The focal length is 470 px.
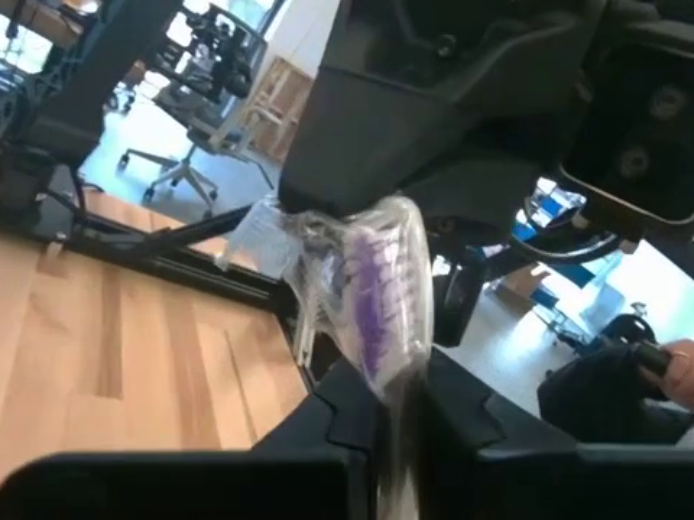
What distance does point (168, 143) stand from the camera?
3.414m

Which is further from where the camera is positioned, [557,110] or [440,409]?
[557,110]

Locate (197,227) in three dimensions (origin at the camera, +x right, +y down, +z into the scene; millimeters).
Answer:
(-190, -41, 595)

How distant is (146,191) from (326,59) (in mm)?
2911

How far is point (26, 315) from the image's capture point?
426 millimetres

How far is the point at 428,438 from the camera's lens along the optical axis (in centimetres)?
7.6

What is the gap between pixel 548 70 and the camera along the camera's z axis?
0.107 metres

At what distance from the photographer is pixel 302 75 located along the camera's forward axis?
438.7cm

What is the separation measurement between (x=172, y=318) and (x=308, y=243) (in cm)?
51.6

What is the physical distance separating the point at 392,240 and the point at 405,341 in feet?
0.059

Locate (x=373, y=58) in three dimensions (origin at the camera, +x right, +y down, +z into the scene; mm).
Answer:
(6, -43, 100)

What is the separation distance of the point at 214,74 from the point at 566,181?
6.290 ft

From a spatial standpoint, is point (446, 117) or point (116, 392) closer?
point (446, 117)

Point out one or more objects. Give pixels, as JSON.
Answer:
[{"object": "clear wrapper", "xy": [379, 295]}]

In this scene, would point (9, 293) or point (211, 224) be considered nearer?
point (9, 293)

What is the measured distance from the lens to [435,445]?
73 millimetres

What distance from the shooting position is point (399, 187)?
0.305 feet

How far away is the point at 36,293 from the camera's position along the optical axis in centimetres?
45.5
